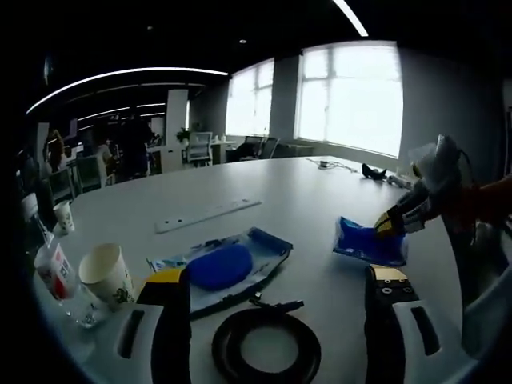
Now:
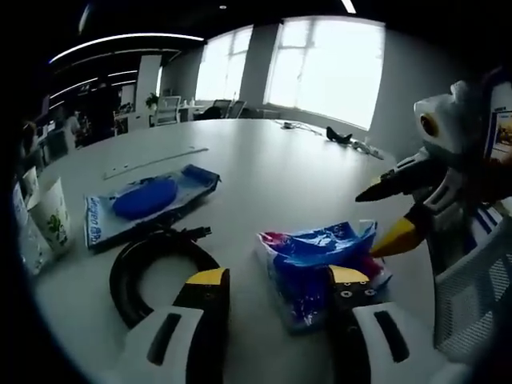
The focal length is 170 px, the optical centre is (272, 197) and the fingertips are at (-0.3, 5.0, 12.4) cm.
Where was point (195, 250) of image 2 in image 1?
[290, 320]
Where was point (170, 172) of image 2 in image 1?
[236, 235]
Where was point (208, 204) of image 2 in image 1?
[283, 270]
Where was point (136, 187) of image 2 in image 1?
[204, 252]
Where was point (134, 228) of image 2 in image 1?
[221, 302]
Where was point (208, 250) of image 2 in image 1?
[303, 320]
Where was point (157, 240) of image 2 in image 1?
[252, 314]
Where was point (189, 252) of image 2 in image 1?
[284, 323]
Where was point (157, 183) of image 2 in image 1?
[228, 250]
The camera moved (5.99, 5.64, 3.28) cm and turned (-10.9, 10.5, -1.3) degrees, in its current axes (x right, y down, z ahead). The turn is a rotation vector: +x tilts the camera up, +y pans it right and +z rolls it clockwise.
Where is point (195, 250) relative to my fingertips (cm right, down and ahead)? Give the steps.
Match in image 1: (290, 320)
Lens distortion: too large to triangulate
Depth by eye ≈ 14.3 cm
Right of the camera ≈ -7.2 cm
Down from the camera ≈ 5.0 cm
Offset = (right, down, depth) − fingertips = (-7.2, 5.0, 14.3) − (-0.3, 5.0, 12.4) = (-6.9, 0.0, 1.9) cm
Between the fingers? no
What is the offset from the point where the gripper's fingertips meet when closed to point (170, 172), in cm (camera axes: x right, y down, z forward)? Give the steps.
Match in image 1: (236, 235)
Lens distortion: too large to triangulate
Depth by eye ≈ 26.6 cm
Right of the camera ≈ -18.6 cm
Down from the camera ≈ -4.6 cm
Offset = (right, down, depth) − fingertips = (-18.6, -4.6, 26.6) − (-0.3, 5.0, 12.4) = (-18.3, -9.6, 14.2) cm
Between the fingers? no
